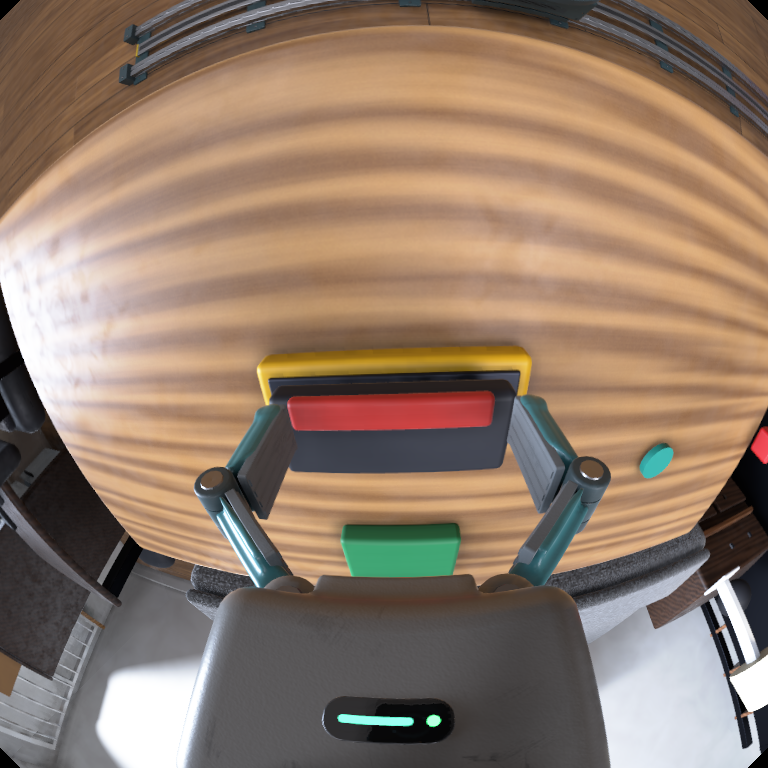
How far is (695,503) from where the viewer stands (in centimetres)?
30.6

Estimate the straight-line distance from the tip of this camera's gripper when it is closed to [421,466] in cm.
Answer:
5.1

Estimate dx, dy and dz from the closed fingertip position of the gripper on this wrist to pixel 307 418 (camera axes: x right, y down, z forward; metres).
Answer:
(-0.044, 0.000, 0.016)

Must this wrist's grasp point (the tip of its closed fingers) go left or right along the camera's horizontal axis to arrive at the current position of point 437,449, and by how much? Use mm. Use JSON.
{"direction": "right", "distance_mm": 22}

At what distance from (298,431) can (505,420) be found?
110 millimetres

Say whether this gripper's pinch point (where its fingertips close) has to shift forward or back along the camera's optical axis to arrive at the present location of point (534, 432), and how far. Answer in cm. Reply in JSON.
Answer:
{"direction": "back", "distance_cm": 3.0}

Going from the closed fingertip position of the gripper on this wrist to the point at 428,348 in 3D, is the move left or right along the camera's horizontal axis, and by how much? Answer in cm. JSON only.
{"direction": "right", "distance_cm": 2.1}

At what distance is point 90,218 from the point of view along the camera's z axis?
0.156m

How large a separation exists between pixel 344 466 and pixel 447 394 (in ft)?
0.243

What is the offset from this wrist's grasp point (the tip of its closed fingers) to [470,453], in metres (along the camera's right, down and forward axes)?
(0.041, 0.021, 0.033)

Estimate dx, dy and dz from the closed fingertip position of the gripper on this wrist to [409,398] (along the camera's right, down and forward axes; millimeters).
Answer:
(5, -10, 10)

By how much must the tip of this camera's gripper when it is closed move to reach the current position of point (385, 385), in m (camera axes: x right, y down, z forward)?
(-0.006, -0.016, 0.027)

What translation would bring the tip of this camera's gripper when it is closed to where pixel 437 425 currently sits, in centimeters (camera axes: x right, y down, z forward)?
(1.8, 0.3, 1.4)

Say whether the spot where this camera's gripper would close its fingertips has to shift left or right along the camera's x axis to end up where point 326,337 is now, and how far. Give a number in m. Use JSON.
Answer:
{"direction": "left", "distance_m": 0.045}

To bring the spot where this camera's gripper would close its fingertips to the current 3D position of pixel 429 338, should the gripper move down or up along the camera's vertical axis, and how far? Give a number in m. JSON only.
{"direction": "up", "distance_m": 0.046}

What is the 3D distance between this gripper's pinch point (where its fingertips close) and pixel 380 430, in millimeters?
30

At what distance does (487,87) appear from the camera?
4.73 inches

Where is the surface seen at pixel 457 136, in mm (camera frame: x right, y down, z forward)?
(42, -140, 139)

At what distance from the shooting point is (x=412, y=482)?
0.270 metres

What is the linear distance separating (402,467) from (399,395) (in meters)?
0.050
